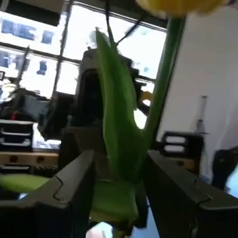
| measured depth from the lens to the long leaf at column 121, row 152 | 0.113 meters |
